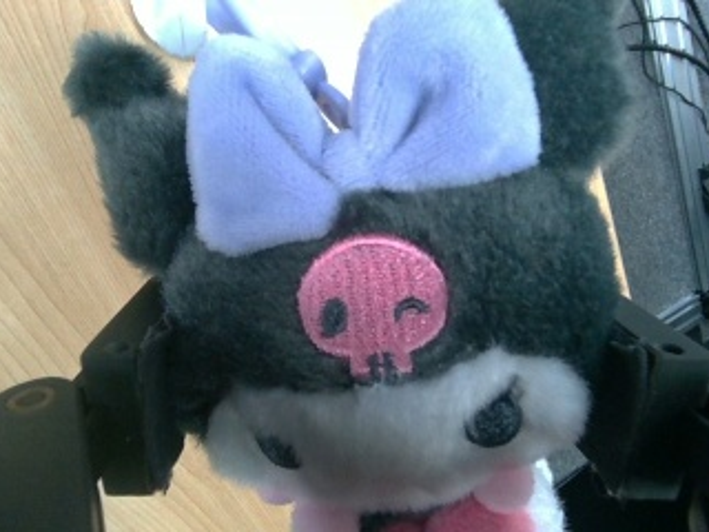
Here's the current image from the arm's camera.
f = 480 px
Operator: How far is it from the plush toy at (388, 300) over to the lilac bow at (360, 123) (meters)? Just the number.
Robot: 0.024
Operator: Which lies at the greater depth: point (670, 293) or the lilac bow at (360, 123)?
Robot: point (670, 293)
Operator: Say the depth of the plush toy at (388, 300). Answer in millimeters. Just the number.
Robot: 64
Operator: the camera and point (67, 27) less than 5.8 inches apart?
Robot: Nope.
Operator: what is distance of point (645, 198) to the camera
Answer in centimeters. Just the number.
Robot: 121.4
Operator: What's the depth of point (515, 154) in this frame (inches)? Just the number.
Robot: 2.5
